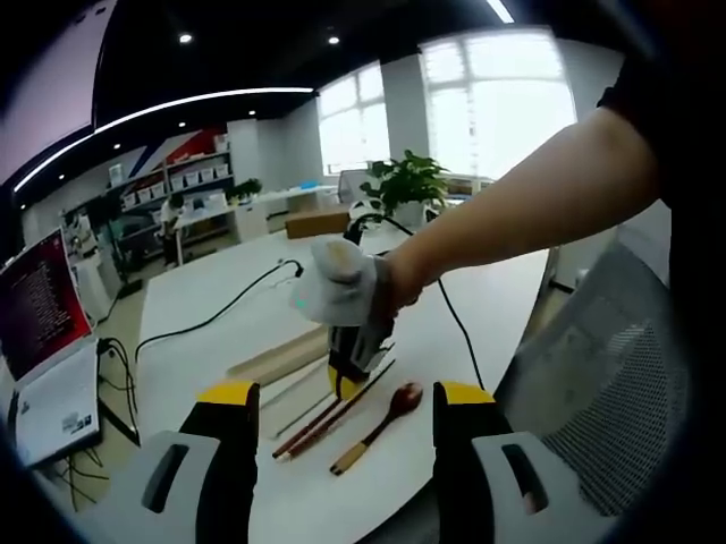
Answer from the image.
the spot at (172, 198) depth from viewpoint (mm) ... 2774
the spot at (209, 364) camera distance (mm) ... 384
farther of the spot at (430, 356) and the spot at (332, 230) ... spot at (332, 230)
3D dist the spot at (272, 309) to the spot at (332, 230) (mm) ... 598
real distance the spot at (209, 364) to the spot at (430, 356) (mm) ... 413
the spot at (430, 235) depth (from camera) (mm) ... 220
range to the spot at (188, 218) (mm) ... 2577
